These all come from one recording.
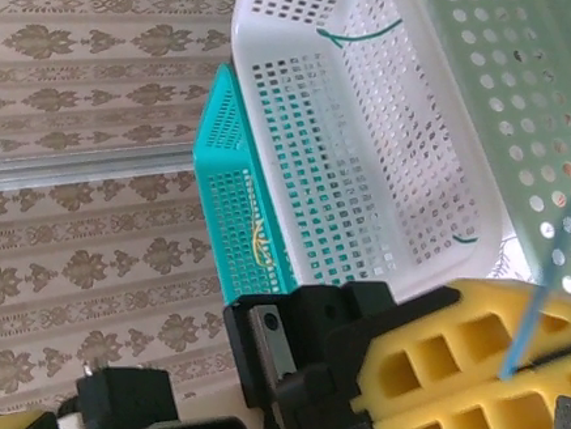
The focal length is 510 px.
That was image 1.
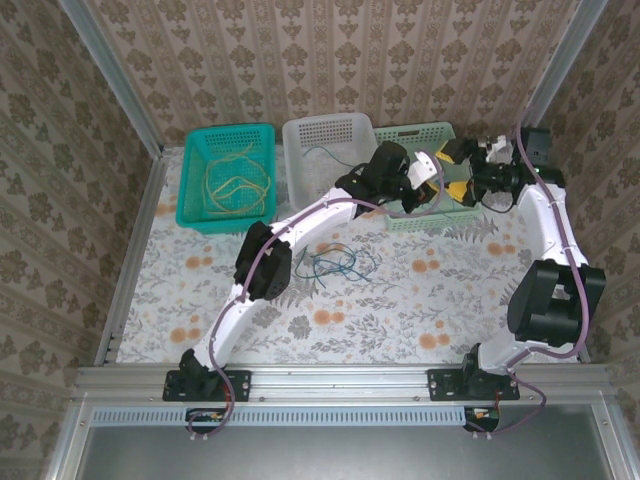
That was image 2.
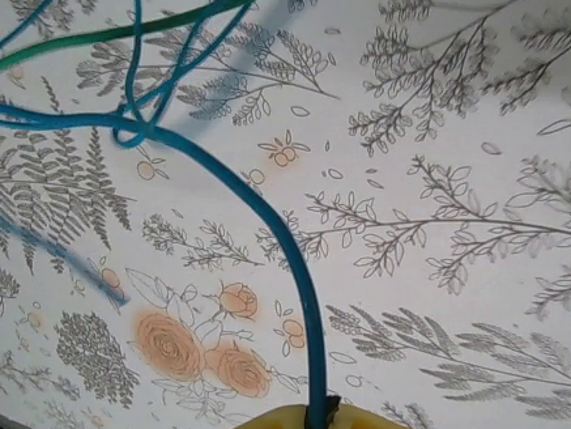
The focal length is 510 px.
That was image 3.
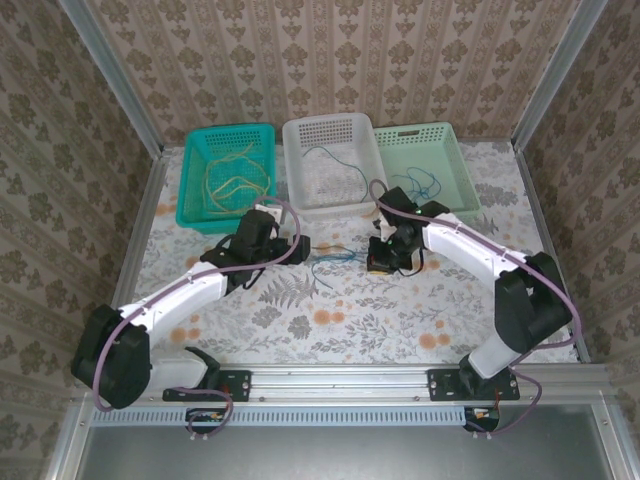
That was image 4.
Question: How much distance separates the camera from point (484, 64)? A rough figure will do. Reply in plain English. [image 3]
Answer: Estimated at 0.14 m.

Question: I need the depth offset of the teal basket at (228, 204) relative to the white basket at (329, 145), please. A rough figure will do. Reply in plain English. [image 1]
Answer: About 0.27 m.

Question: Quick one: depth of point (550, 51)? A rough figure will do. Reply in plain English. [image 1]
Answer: It's roughly 0.30 m from the lens.

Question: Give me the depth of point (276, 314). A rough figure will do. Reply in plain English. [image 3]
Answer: About 0.21 m from the camera.

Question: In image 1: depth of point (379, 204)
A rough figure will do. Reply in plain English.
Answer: 0.50 m, roughly.

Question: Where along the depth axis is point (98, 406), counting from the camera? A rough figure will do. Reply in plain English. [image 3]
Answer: It's roughly 0.30 m from the lens.

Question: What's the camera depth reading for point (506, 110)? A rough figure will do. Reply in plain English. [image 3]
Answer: 0.14 m from the camera.

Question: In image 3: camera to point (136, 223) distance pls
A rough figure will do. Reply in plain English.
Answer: I'd estimate 0.22 m.

